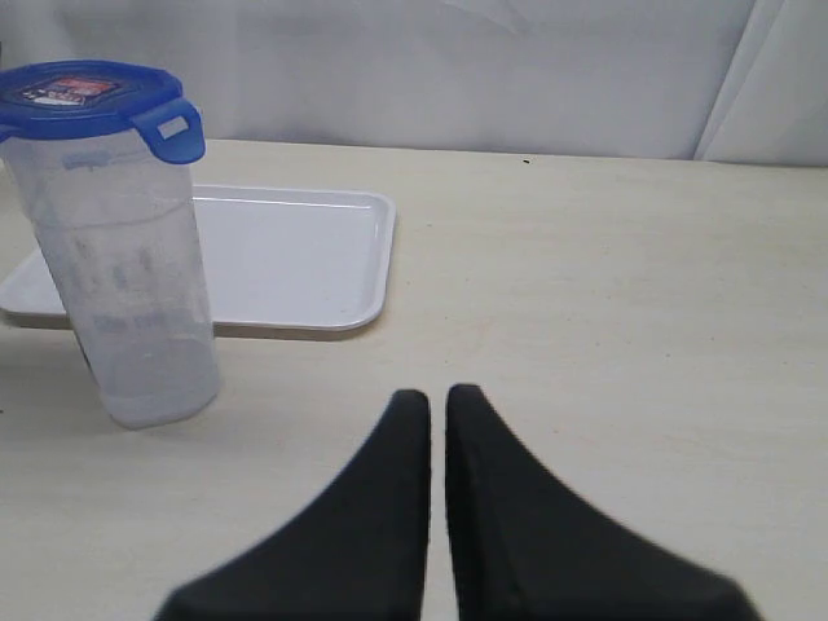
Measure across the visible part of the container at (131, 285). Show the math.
Real size ≈ 19.3 cm
Opposite edges: (97, 61), (118, 421)
Apparent size = √((118 - 97)² + (421 - 61)²) = 361 px
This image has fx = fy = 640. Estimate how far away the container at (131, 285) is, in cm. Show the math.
Distance from the camera = focal length · real size / apparent size = 640 · 19.3 / 361 = 34.2 cm
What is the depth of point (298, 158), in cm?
69.6
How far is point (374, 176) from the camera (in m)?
0.67
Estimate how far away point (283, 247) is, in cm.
53.4
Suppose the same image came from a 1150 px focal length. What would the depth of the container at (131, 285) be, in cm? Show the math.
Distance from the camera = focal length · real size / apparent size = 1150 · 19.3 / 361 = 61.5 cm
